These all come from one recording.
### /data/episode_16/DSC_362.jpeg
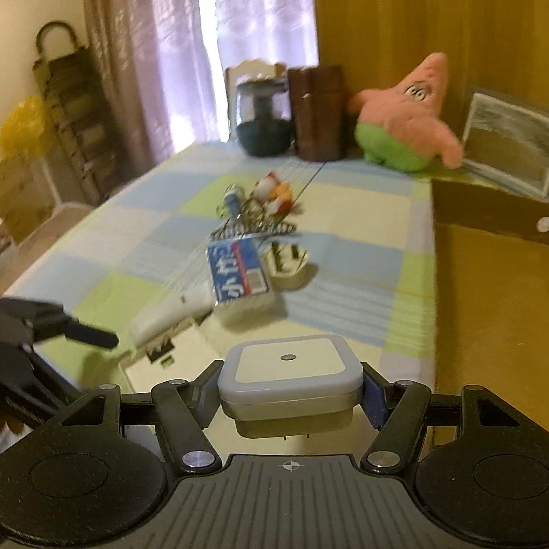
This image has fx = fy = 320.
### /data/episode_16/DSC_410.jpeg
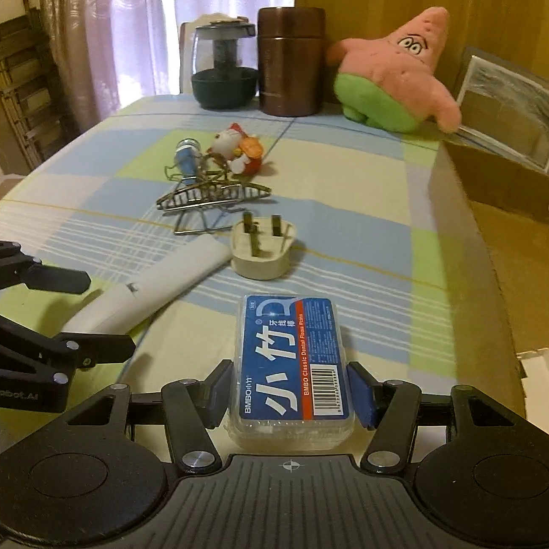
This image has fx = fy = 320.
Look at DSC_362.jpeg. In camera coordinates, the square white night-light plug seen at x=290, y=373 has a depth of 4 inches.
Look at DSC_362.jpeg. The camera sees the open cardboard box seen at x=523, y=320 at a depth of 10 inches.
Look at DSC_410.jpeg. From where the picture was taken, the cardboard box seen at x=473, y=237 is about 7 inches away.
